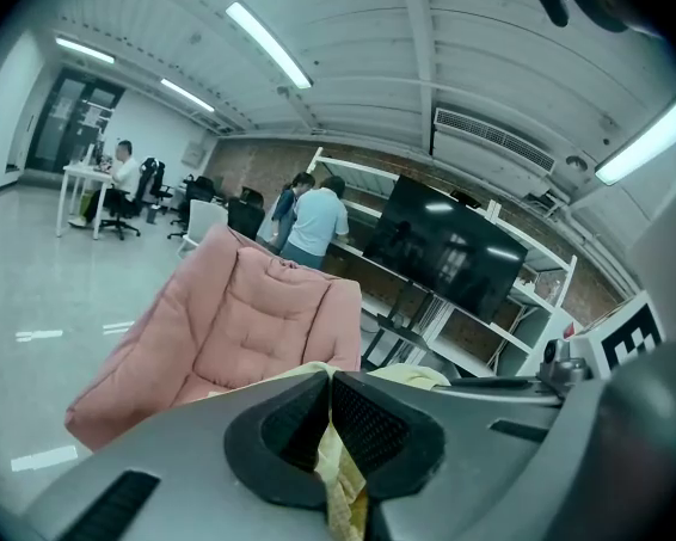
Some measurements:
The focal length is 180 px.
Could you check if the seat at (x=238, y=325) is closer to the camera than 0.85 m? Yes.
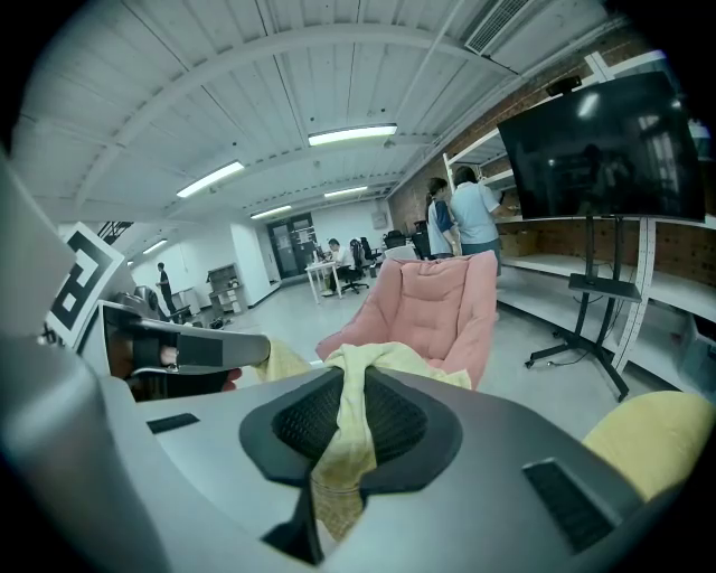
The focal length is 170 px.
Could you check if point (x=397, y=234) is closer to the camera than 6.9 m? Yes.
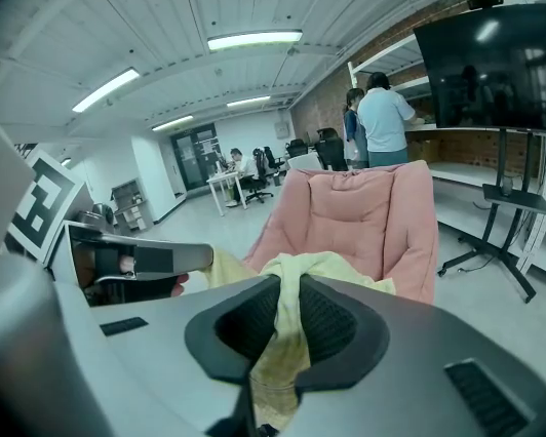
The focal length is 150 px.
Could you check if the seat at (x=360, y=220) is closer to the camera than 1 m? Yes.
